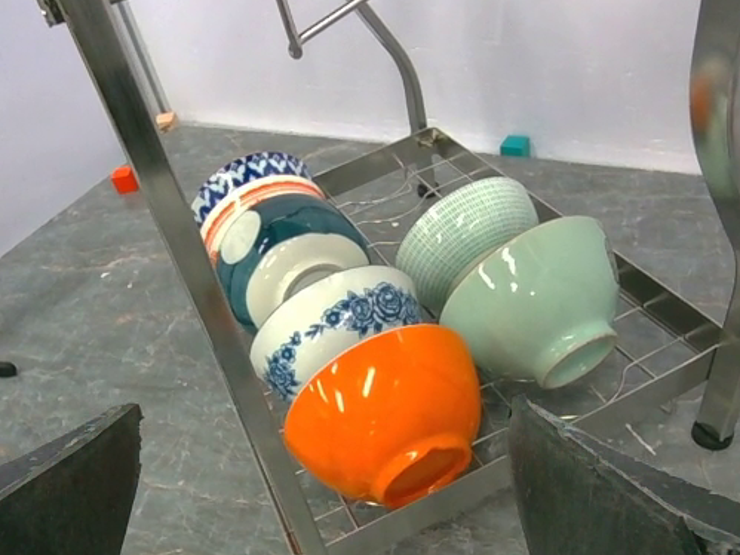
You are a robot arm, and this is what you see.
1. Which one's nearer to the gripper jaws — the dish rack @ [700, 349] or the racked orange bowl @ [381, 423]?
The racked orange bowl
